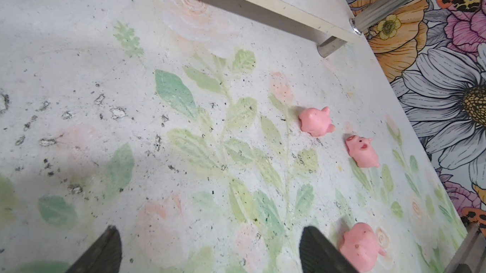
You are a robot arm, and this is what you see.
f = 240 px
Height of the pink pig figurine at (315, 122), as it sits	2.6 centimetres
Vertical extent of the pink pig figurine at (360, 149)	2.6 centimetres
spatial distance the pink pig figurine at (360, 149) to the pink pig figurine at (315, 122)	10.0 centimetres
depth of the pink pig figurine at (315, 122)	29.5 centimetres
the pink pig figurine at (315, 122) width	3.8 centimetres
